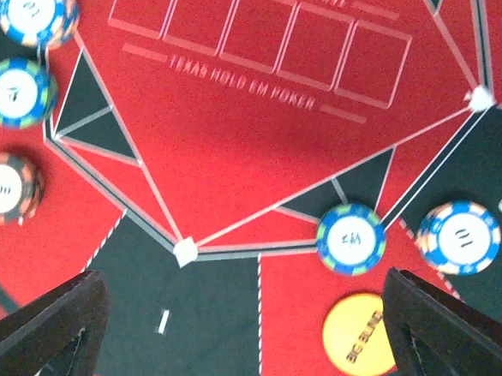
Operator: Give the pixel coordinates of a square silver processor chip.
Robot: Square silver processor chip not found.
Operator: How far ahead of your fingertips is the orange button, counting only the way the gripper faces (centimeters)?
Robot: 6.6 centimeters.
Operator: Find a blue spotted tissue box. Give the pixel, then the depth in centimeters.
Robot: Not in view.
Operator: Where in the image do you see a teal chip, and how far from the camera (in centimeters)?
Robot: (350, 237), 19.4 centimeters
